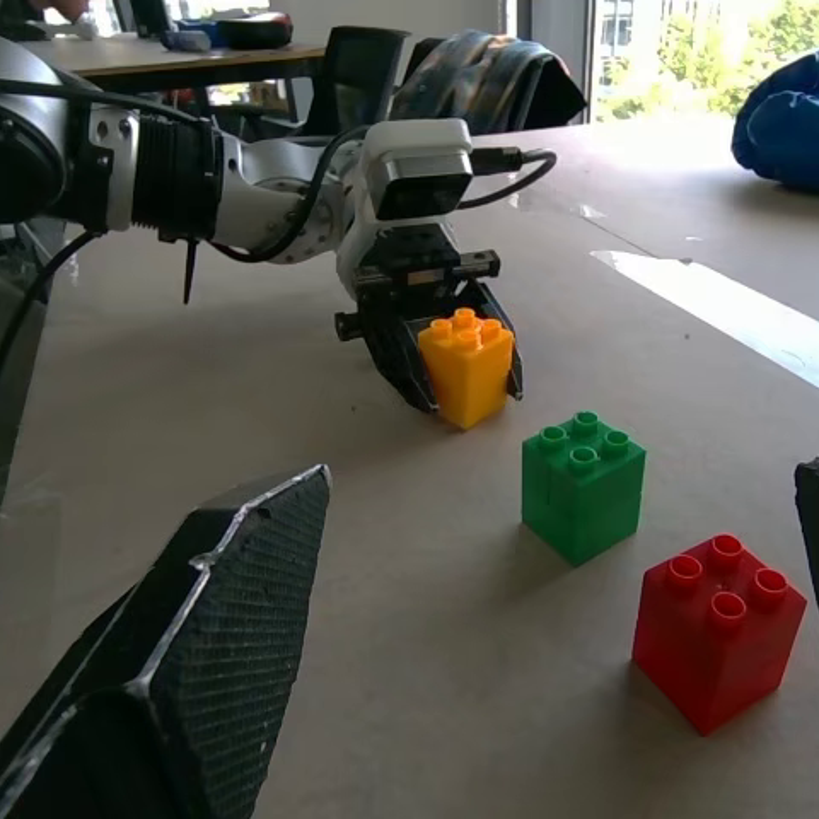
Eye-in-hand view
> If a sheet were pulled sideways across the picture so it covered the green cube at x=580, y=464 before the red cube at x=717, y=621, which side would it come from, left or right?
left
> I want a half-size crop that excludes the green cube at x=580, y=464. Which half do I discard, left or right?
right
